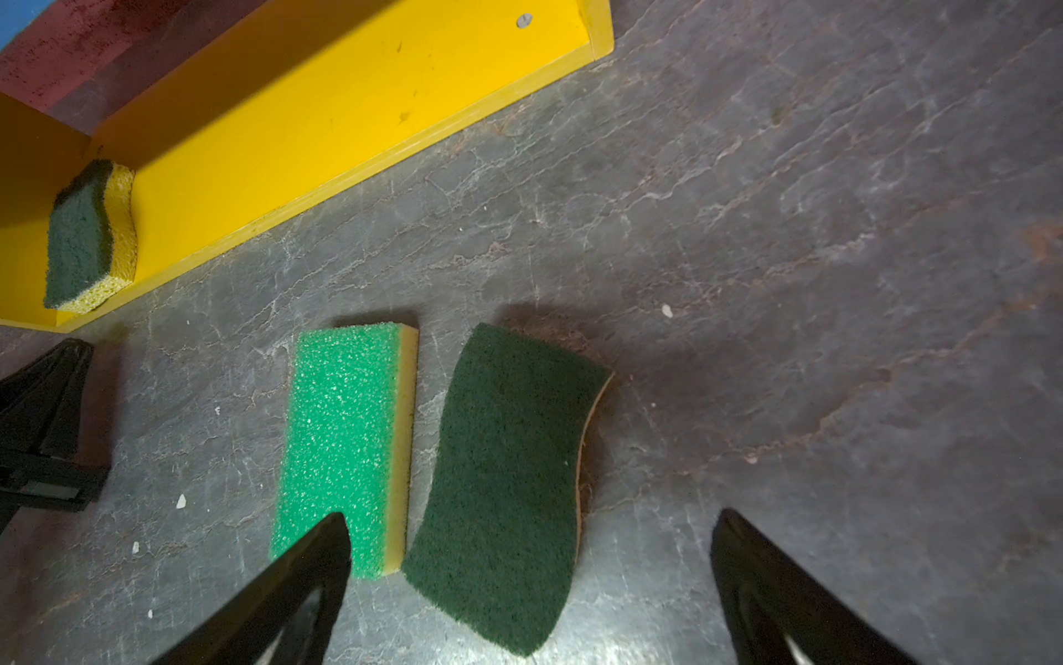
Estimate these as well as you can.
measured depth of the bright green-topped rectangular sponge @ 345,469:
187 mm
the dark green wavy sponge @ 489,562 real width:
64 mm
